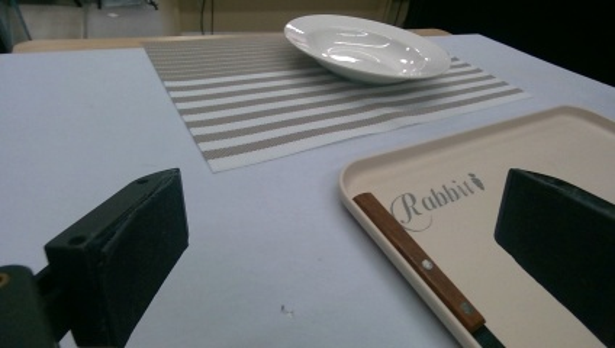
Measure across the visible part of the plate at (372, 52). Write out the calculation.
True span ≈ 20.1 cm
Opposite edges: (286, 37), (449, 64)
Span in the image = √((449 − 286)² + (64 − 37)²) = 165 px
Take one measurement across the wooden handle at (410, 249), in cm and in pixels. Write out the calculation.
True span ≈ 9.5 cm
Opposite edges: (361, 195), (478, 326)
Span in the image = √((478 − 361)² + (326 − 195)²) = 176 px
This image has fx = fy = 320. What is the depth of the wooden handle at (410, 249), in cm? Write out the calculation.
Depth = focal length × true span / span in the image = 320 × 9.5 / 176 = 17.3 cm
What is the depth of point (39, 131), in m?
0.24
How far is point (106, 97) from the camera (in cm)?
28.1
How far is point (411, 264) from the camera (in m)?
0.17
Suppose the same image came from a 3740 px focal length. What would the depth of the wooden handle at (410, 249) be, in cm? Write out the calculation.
Depth = focal length × true span / span in the image = 3740 × 9.5 / 176 = 201.9 cm
